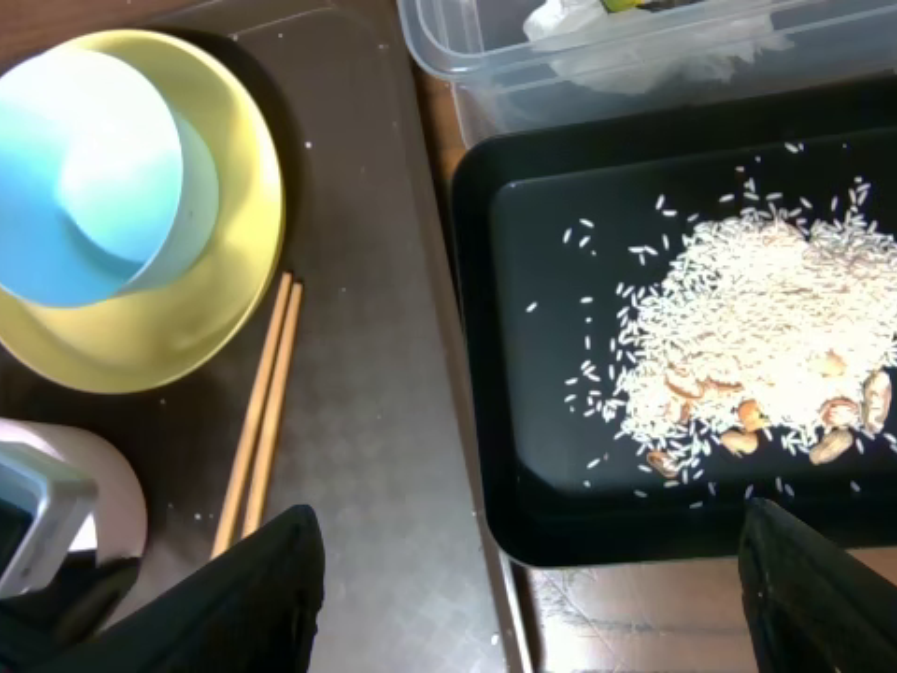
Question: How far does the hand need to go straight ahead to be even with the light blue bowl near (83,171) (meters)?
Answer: about 0.259 meters

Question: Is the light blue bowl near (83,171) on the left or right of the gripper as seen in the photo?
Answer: left

